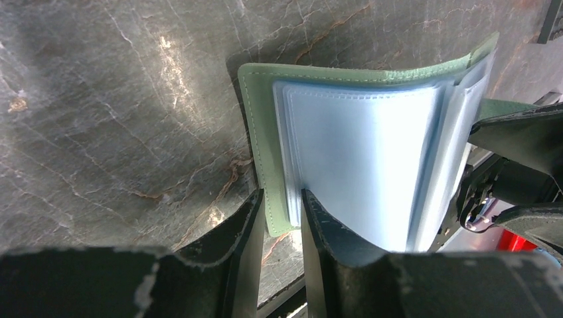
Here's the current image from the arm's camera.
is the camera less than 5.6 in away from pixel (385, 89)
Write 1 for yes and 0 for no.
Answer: 1
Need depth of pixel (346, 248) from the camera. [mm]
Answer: ~76 mm.
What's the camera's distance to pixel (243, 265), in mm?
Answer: ~71 mm.
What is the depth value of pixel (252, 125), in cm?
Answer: ~13 cm.
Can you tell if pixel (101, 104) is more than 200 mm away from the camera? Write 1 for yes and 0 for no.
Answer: 0
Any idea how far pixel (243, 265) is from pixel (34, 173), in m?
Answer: ~0.08 m.
